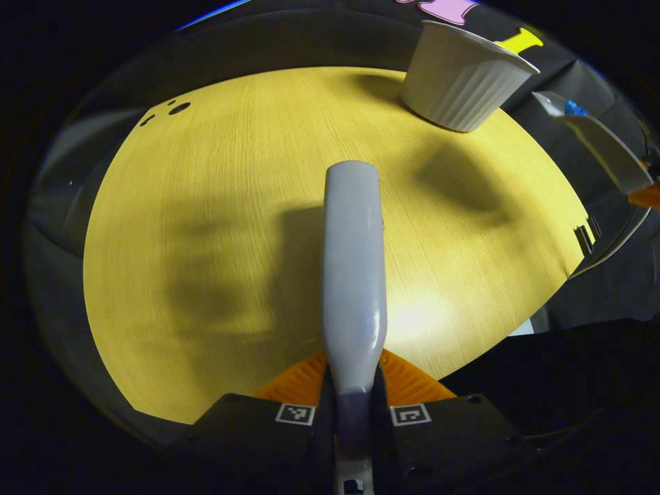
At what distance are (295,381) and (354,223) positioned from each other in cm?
9.9

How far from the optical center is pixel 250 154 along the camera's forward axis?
218 millimetres

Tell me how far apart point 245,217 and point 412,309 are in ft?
0.60

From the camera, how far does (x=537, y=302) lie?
18.7cm

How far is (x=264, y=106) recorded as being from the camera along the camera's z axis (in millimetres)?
251

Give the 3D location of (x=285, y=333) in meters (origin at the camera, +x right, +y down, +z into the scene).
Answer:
(-0.039, 0.081, 0.170)

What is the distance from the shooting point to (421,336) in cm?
17.4

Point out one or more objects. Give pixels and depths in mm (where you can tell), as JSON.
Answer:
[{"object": "bin", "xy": [462, 79]}, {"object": "grey broom", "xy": [353, 261], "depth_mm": 103}, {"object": "dustpan", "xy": [603, 148]}, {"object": "yellow table", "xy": [204, 206], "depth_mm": 196}]

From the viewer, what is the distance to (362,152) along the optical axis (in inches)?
9.20

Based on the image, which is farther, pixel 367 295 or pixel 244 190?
pixel 244 190

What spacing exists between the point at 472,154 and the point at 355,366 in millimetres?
349

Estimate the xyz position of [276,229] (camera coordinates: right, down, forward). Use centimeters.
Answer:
(-4.9, -1.9, 19.6)

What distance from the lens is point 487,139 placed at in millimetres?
278

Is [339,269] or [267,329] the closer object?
[339,269]

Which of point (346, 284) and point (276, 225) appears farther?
point (276, 225)

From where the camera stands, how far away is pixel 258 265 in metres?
0.18

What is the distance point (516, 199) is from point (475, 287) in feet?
0.63

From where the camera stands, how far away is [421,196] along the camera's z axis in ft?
0.72
